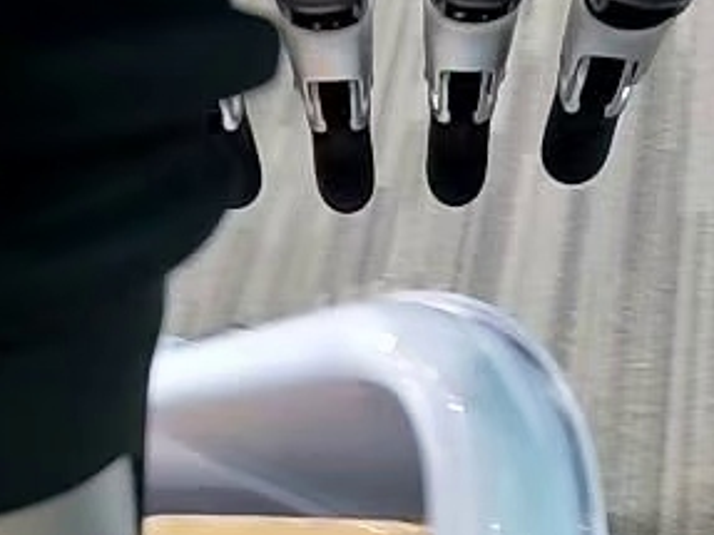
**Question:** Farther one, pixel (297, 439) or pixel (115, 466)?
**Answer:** Pixel (297, 439).

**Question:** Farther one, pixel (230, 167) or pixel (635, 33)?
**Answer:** Pixel (635, 33).

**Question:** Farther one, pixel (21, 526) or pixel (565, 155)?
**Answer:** Pixel (565, 155).

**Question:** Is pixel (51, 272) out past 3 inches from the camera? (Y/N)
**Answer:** N.

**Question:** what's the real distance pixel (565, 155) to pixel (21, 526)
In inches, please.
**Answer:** 5.5 inches.

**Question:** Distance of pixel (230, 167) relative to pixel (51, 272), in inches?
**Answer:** 0.7 inches.

